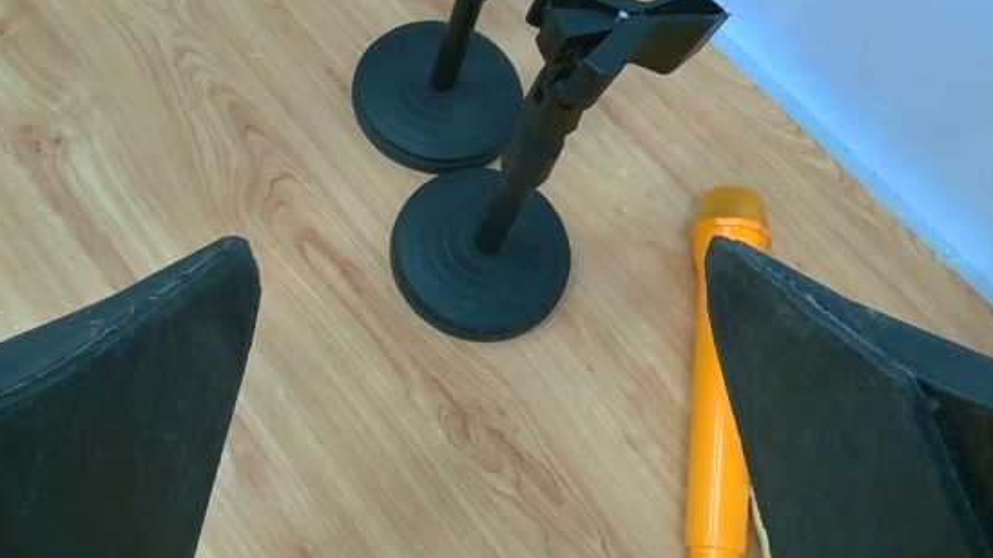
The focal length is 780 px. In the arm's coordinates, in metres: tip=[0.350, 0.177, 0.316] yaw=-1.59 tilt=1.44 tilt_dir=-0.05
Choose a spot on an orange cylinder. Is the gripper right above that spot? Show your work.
Orange cylinder: at (734, 218)
Spot straight below the gripper: (344, 502)
Error right in the image ≈ 0.216 m
Error up in the image ≈ 0.162 m
Image right, in the arm's axes = (cos(yaw), sin(yaw)) = (cos(-1.59), sin(-1.59)) = (-0.019, -1.000)
Image up, in the arm's axes = (-sin(yaw), cos(yaw)) = (1.000, -0.019)
Move = error right × image right + error up × image up = 0.216 × (-0.019, -1.000) + 0.162 × (1.000, -0.019) = (0.158, -0.219) m
Goal = tip + move = (0.350, 0.177) + (0.158, -0.219) = (0.508, -0.042) m
Distance to move = √(0.158² + (-0.219)²) = 0.270 m
Lined up (within 0.02 m)? 0.270 ≥ 0.02, so no
